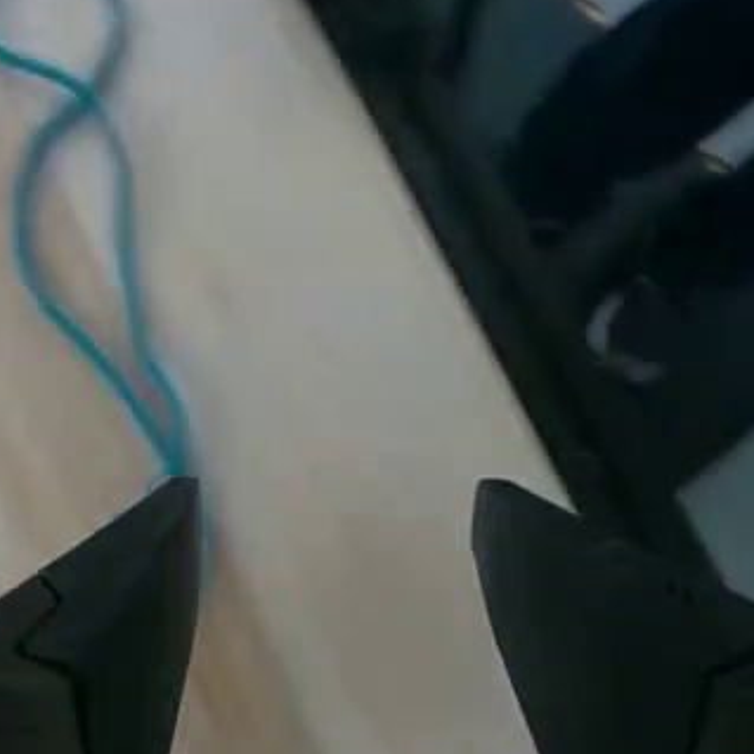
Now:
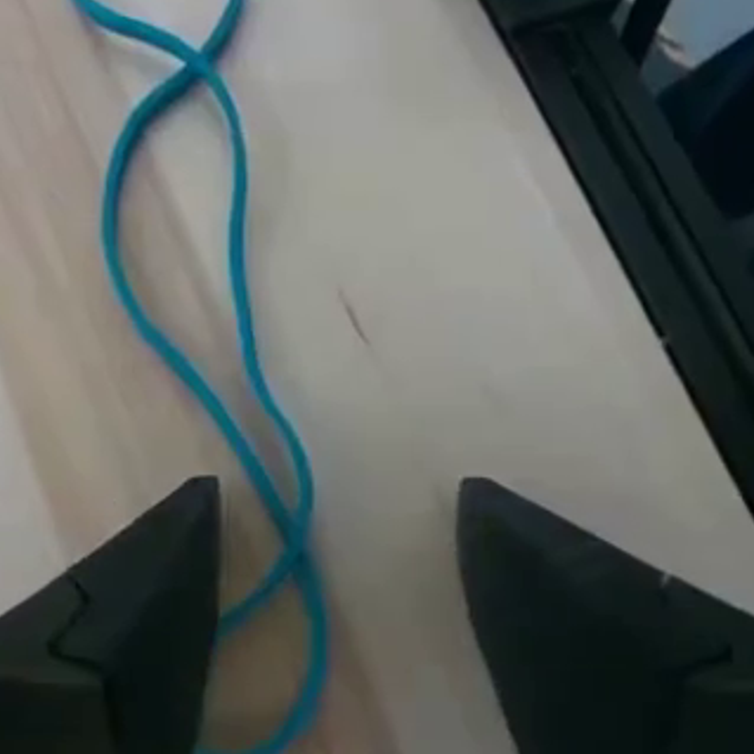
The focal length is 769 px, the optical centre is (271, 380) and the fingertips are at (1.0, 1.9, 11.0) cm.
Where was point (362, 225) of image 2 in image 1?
[227, 221]
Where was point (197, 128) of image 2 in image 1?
[90, 148]
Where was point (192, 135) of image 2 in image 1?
[87, 154]
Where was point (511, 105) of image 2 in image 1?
[350, 117]
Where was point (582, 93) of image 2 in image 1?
[411, 109]
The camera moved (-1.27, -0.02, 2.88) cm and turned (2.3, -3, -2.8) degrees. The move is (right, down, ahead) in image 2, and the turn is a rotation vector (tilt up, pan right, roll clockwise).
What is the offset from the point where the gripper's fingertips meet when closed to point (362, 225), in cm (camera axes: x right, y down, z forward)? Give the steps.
Same point in image 1: (227, 221)
Lens distortion: small
Corrected for the turn = (227, 221) rotated by (-2.3, 3, 2.8) degrees = (274, 252)
Parallax in x = 274 - 362 = -88 px
Pixels from centre = 274 - 271 = 3 px
Depth = (focal length * move right - pixels from centre * move ahead) / parallax = (769 * (-1.27) - 3 * 2.88) / (-88) = (-976.63 - 8.64) / (-88) = -985.27 / (-88) = 11.2 cm
Right of the camera = (x - centre x) * depth / focal length = (362 - 271) * 11.2 / 769 = 1.3 cm
Down from the camera = (y - centre y) * depth / focal length = (225 - 380) * 11.2 / 769 = -2.3 cm
Offset = (right, down, depth) - fingertips = (1.3, -2.3, 11.2) - (1.0, 1.9, 11.0) = (0.3, -4.2, 0.2) cm
Between the fingers? no
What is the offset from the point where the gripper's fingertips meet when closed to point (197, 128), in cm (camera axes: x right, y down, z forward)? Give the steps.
Same point in image 1: (90, 148)
Lens distortion: small
Corrected for the turn = (90, 148) rotated by (-2.3, 3, 2.8) degrees = (144, 176)
Parallax in x = 144 - 197 = -53 px
Pixels from centre = 144 - 271 = -127 px
Depth = (focal length * move right - pixels from centre * move ahead) / parallax = (769 * (-1.27) - (-127) * 2.88) / (-53) = (-976.63 - (-365.76)) / (-53) = -610.87 / (-53) = 11.5 cm
Right of the camera = (x - centre x) * depth / focal length = (197 - 271) * 11.5 / 769 = -1.1 cm
Down from the camera = (y - centre y) * depth / focal length = (128 - 380) * 11.5 / 769 = -3.8 cm
Offset = (right, down, depth) - fingertips = (-1.1, -3.8, 11.5) - (1.0, 1.9, 11.0) = (-2.1, -5.7, 0.5) cm
Between the fingers? no
